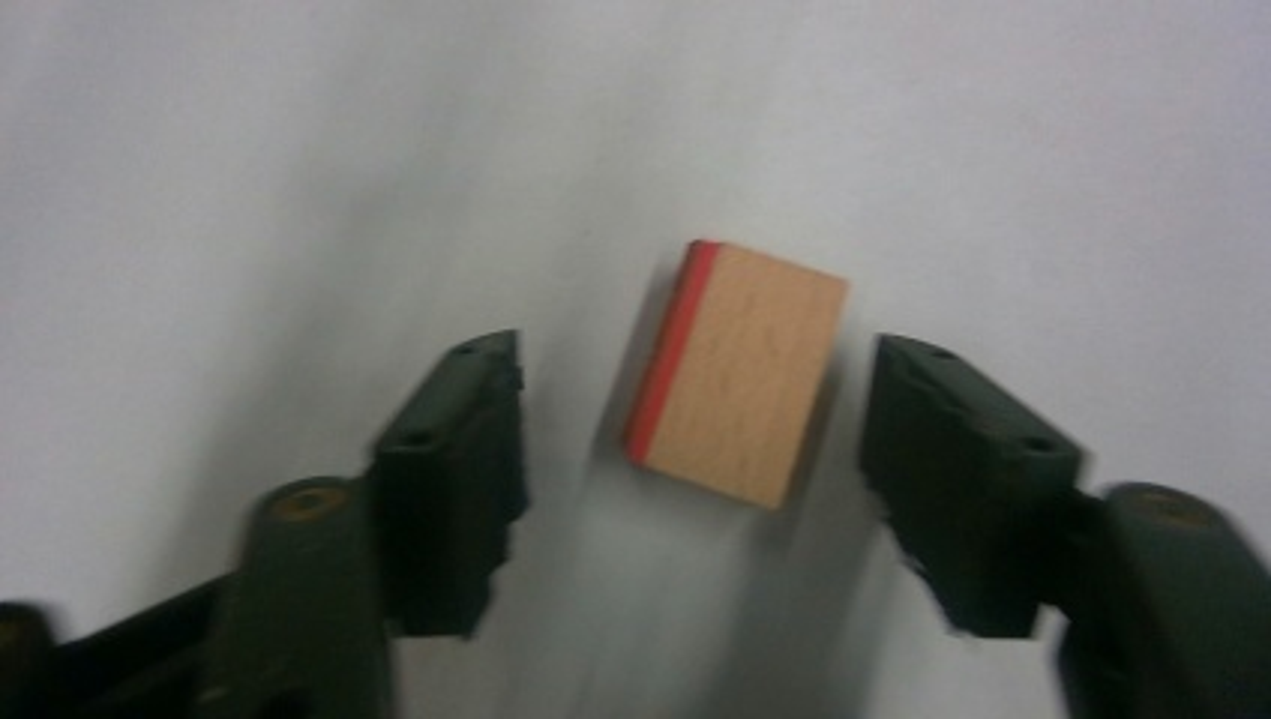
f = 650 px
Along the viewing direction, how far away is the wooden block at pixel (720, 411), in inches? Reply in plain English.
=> The z-distance from the camera to the wooden block at pixel (720, 411) is 3.7 inches.
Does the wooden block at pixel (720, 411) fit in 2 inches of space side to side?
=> yes
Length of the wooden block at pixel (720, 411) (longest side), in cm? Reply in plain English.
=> The length of the wooden block at pixel (720, 411) is about 3.5 centimetres.
